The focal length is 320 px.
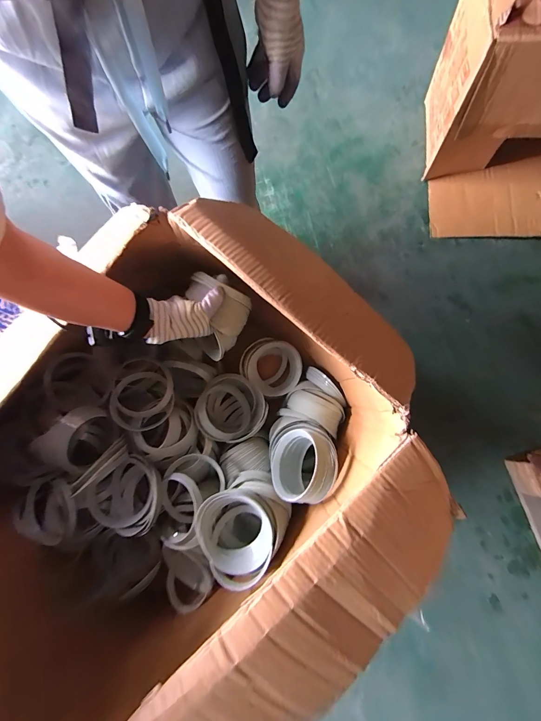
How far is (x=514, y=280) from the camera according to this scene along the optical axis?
106.0 cm

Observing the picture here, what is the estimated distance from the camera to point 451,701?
2.619ft

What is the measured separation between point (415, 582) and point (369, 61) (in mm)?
1853

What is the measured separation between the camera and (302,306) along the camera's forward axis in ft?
1.418

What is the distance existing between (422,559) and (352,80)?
1.757 m

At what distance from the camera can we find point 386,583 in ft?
1.334

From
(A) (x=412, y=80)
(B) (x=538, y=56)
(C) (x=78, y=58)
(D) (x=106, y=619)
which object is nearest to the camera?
(C) (x=78, y=58)

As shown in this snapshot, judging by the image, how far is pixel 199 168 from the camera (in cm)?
59.1

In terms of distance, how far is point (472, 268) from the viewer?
3.543 feet

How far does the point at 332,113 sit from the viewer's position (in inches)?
50.99

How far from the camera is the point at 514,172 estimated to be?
1.090 m

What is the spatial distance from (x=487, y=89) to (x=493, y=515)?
3.800 feet

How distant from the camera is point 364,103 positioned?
4.280 ft

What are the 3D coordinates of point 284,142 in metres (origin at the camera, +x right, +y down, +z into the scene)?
(0.055, -0.840, 1.219)

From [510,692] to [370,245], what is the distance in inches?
51.34

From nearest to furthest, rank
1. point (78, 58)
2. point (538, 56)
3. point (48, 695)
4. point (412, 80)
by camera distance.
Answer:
point (78, 58) < point (48, 695) < point (538, 56) < point (412, 80)

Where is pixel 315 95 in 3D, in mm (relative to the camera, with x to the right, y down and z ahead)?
(189, -1106, 1316)

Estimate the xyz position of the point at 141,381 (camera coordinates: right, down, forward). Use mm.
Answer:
(-256, 42, 628)

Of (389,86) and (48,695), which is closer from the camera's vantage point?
(48,695)

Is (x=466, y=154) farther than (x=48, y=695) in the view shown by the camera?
Yes

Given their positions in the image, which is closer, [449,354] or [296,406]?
[296,406]

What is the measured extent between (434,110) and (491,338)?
79.1 centimetres

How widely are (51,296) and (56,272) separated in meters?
0.027
